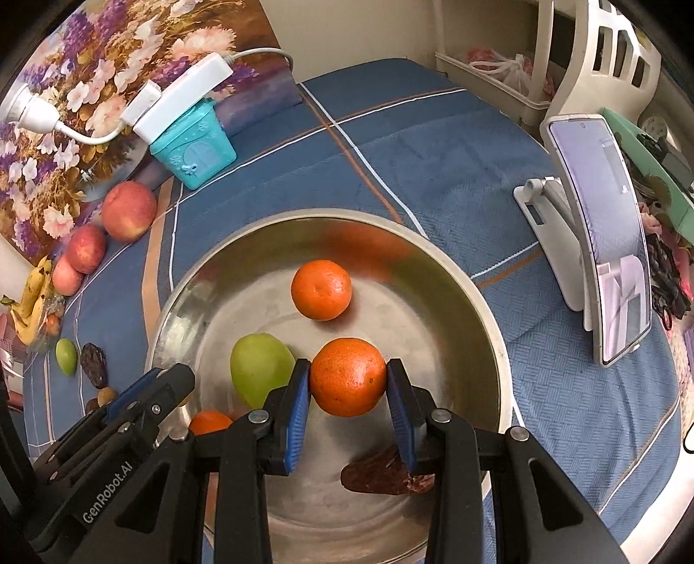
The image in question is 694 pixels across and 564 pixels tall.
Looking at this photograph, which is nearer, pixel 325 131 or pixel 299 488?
pixel 299 488

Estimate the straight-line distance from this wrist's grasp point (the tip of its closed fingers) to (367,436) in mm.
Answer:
48

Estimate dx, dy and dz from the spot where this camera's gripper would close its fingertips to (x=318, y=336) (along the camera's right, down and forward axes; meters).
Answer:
(-0.019, -0.012, 0.039)

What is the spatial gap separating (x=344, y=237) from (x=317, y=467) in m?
0.15

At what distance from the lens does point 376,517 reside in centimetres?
11.8

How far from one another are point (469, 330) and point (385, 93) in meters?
0.30

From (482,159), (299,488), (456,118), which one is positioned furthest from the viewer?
(456,118)

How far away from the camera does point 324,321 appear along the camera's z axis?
17.1 centimetres

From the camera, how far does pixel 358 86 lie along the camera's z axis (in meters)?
0.28

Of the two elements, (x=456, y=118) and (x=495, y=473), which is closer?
(x=495, y=473)

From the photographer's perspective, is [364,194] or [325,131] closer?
[364,194]

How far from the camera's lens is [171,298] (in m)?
0.17

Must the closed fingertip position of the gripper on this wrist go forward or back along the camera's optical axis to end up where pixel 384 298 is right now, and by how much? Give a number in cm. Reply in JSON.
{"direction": "forward", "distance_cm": 3.5}

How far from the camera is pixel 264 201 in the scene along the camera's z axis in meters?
0.21

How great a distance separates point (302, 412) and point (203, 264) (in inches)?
5.25

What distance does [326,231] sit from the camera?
6.55 inches

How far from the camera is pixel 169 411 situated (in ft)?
0.34

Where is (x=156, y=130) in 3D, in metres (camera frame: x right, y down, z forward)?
(-0.192, -0.169, 0.177)

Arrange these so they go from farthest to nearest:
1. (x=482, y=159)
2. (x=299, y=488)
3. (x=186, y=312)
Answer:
(x=482, y=159) → (x=186, y=312) → (x=299, y=488)

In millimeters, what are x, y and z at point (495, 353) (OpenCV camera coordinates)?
(72, 27, 112)

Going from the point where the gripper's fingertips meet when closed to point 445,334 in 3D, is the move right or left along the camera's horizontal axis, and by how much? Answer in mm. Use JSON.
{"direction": "right", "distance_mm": 55}

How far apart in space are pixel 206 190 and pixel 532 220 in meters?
0.32

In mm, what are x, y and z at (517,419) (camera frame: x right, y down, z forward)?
(103, 73, 123)

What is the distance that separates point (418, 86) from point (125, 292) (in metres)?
0.43

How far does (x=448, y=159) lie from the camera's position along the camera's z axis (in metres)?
0.20

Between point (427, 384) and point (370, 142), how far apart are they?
0.704ft

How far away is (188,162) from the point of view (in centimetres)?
22.3
